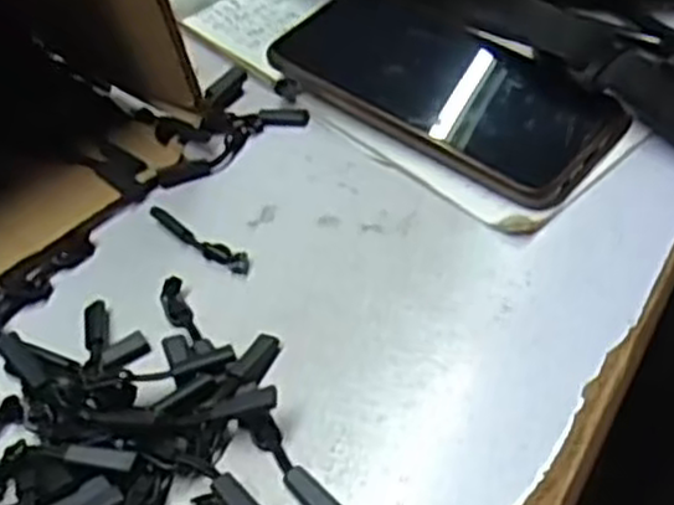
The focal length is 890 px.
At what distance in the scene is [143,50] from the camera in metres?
0.419

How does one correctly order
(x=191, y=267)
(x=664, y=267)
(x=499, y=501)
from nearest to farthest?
(x=499, y=501)
(x=664, y=267)
(x=191, y=267)

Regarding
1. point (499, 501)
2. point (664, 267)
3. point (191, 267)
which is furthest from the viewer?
point (191, 267)

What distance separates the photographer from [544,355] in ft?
1.066

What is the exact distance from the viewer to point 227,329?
356 millimetres

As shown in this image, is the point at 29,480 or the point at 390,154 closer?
the point at 29,480

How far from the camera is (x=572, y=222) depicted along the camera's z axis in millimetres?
366

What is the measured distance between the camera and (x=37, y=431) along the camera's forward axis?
333mm

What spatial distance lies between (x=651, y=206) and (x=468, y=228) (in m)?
0.079

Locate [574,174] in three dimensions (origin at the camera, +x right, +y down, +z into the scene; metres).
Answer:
(0.103, -0.034, 0.379)

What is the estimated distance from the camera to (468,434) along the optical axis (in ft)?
1.000

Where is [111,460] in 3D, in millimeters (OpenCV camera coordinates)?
(-76, 70, 308)

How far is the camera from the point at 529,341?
1.082 feet

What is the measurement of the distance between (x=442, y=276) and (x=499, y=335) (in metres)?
0.038

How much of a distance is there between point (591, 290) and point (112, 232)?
0.686 ft

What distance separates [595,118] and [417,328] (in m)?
0.134

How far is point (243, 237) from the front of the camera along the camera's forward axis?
0.390 meters

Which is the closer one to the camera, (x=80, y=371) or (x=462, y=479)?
(x=462, y=479)

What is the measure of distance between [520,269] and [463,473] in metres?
0.094

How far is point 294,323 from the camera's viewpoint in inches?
13.92

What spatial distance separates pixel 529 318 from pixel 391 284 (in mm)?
58

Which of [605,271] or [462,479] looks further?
[605,271]

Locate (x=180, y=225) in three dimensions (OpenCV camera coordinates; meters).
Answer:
(-0.068, -0.012, 0.399)
